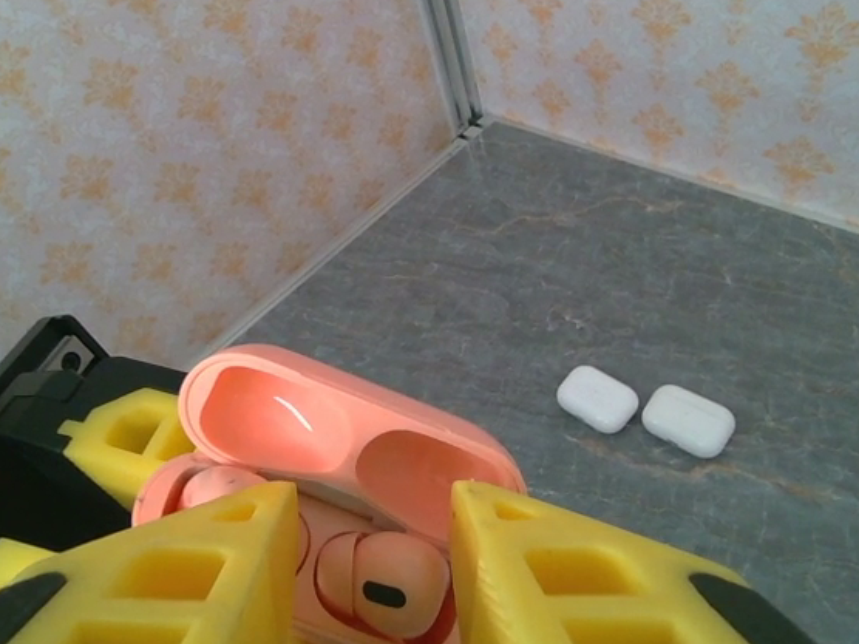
Operator: does the gripper's pointing line pass within 3.5 centimeters of the lid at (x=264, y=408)
a. Yes b. No
Robot: a
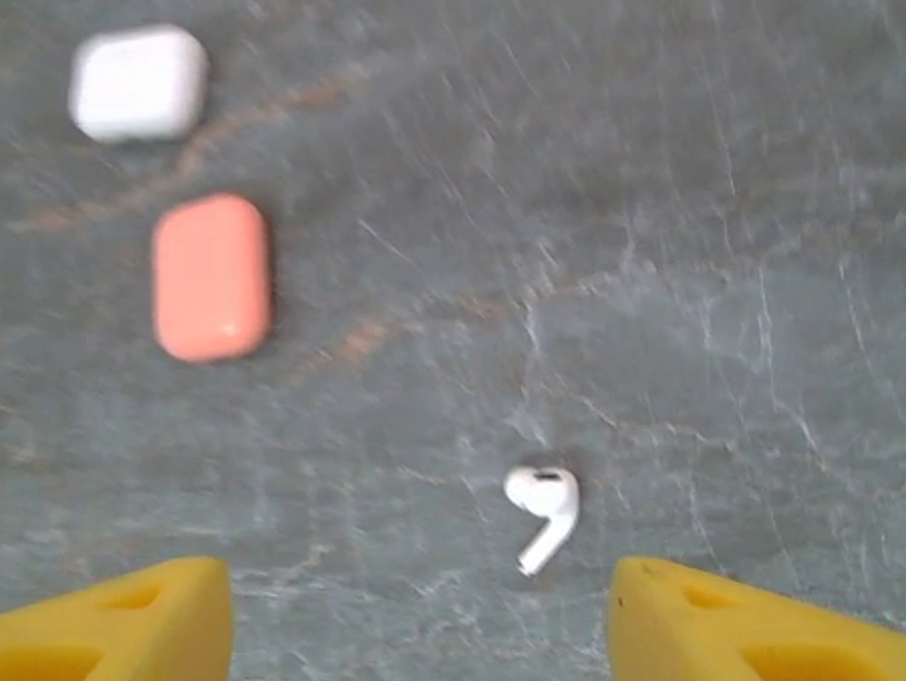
Operator: does the gripper's pointing line pass within 4.8 centimeters of the white earbud
a. No b. Yes
Robot: a
